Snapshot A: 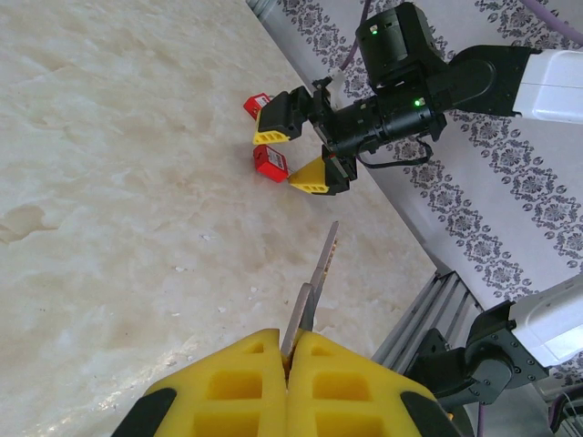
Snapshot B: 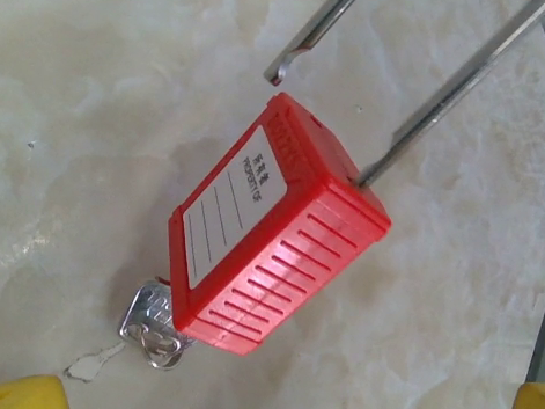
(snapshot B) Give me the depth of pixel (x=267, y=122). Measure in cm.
10.3

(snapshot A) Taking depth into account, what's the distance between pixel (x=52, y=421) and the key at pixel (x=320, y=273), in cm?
22.3

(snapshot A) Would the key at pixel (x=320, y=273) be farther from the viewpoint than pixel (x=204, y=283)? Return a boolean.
false

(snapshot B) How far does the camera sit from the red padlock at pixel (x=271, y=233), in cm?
8.5

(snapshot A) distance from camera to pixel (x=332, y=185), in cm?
45.9

